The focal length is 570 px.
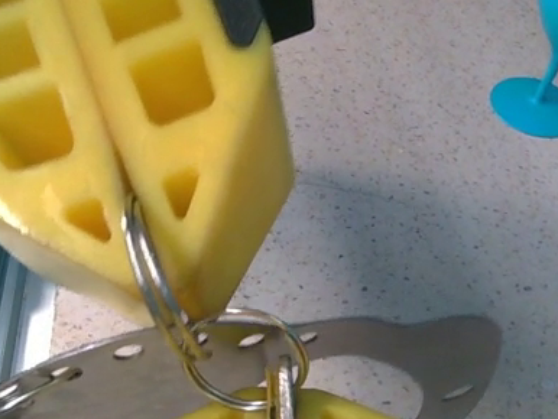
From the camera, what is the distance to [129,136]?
0.074 m

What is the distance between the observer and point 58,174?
0.073 metres

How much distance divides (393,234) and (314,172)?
3.00 inches

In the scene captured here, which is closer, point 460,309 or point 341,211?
point 460,309

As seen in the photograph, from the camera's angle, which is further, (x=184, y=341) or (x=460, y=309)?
(x=460, y=309)

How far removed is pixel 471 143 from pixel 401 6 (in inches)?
7.77

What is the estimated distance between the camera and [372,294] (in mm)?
355

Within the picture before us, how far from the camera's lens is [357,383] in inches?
12.50

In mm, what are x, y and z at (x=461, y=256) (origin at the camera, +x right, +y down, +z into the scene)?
(121, 31, 375)

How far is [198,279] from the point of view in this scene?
2.87 inches

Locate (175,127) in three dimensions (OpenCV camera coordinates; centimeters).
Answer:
(-1.4, -1.1, 7.5)

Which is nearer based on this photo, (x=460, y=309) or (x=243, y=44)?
(x=243, y=44)

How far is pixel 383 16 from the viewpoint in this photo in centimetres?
55.4

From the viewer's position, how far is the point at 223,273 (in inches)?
3.10

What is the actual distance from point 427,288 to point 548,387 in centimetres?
8.8

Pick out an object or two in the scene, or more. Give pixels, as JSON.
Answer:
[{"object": "silver keyring", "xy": [149, 278]}]

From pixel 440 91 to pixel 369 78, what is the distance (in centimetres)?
6.1

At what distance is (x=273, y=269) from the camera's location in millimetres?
364
